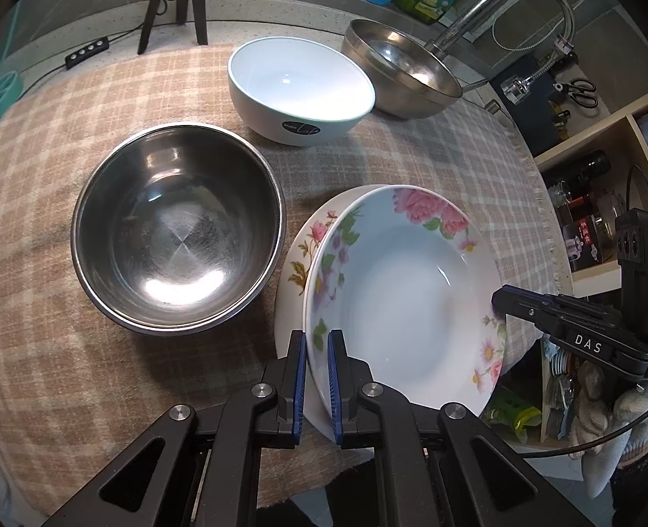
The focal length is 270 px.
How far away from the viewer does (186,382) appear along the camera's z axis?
0.450 feet

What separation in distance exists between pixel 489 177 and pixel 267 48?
34.7 cm

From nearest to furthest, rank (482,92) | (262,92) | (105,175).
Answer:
(105,175), (262,92), (482,92)

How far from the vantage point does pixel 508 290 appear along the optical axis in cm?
17.8

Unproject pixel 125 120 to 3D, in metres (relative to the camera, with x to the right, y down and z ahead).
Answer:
(-0.163, -0.119, 0.152)

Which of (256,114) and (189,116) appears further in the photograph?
(189,116)

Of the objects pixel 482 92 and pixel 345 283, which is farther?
pixel 482 92

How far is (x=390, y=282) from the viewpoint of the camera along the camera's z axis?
0.585ft

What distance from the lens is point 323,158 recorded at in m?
0.211

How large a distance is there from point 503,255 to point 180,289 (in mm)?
365

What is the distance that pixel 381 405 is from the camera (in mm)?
69

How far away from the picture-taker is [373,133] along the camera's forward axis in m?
0.244

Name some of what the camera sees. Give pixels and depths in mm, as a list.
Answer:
- deep floral plate (404, 293): 182 mm
- pale blue bowl (300, 88): 193 mm
- flatter flowered plate (298, 258): 155 mm
- large steel bowl (178, 231): 144 mm
- wide steel bowl (403, 79): 190 mm

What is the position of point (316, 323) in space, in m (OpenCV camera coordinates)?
(-0.004, 0.029, 0.128)

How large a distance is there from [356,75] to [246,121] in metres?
0.100

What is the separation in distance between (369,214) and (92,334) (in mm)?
193

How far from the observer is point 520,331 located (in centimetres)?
29.7

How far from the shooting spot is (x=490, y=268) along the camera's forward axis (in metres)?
0.191
